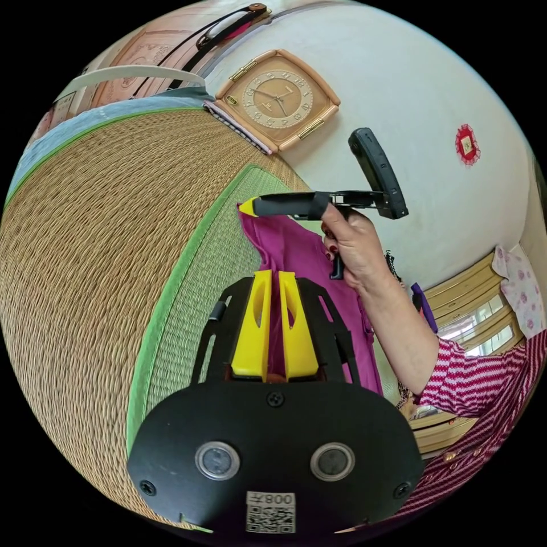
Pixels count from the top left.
The camera is separated from point [298, 356] by 7 centimetres.
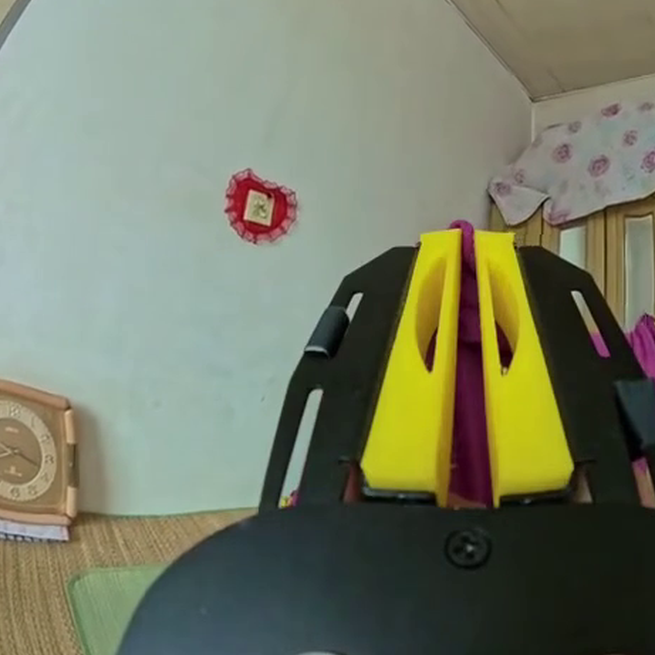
The camera is separated from point [297, 178] by 174 centimetres.
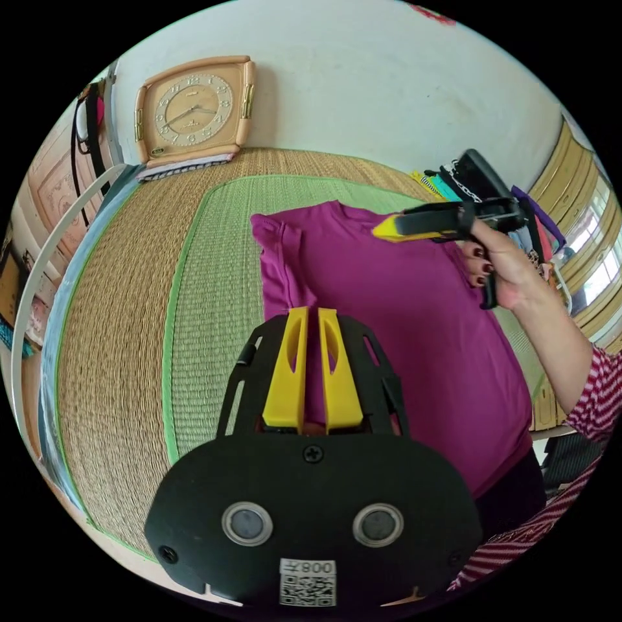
The camera is separated from point [239, 214] by 32 centimetres.
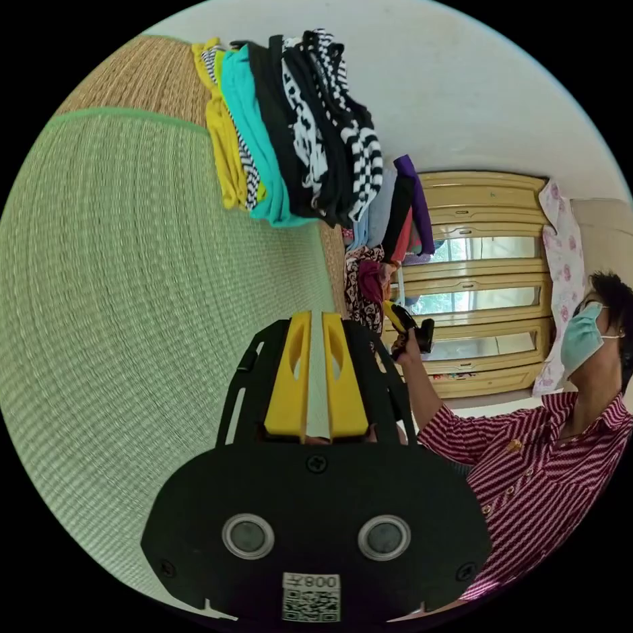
The camera is separated from point [464, 352] by 123 centimetres.
